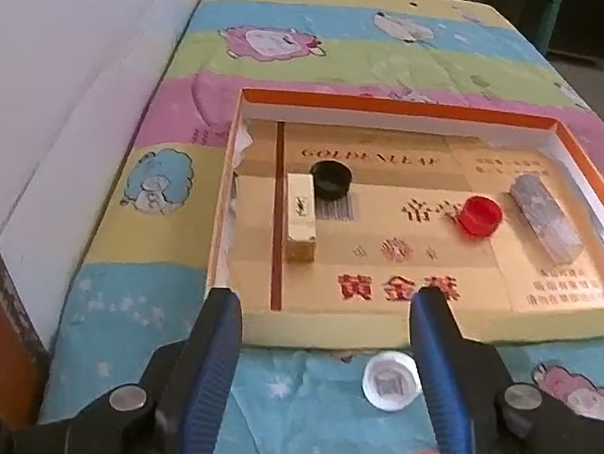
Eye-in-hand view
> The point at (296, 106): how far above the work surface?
2.0 cm.
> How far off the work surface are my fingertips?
12.7 cm.
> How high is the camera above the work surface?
23.2 cm.
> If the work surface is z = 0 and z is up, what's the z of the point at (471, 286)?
0.0 cm.
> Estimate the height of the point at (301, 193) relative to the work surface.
2.4 cm.
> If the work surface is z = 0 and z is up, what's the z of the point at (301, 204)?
2.3 cm.
